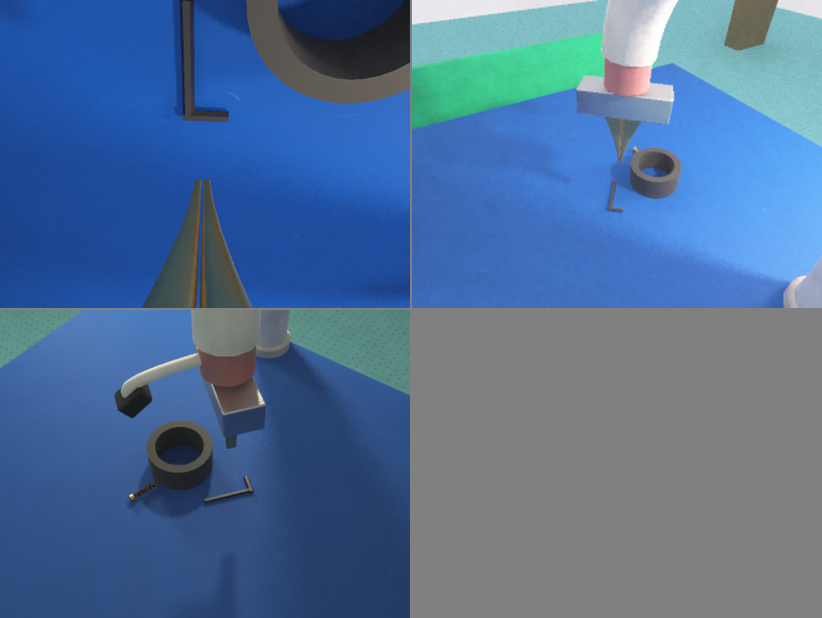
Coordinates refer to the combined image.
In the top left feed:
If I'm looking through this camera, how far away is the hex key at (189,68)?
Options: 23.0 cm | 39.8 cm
23.0 cm

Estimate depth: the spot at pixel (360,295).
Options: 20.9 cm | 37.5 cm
37.5 cm

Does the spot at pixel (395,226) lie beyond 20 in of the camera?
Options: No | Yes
No

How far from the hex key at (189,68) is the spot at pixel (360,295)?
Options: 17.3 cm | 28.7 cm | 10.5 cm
28.7 cm

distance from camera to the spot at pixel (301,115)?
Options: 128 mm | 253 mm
253 mm

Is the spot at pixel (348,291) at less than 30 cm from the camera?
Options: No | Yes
No

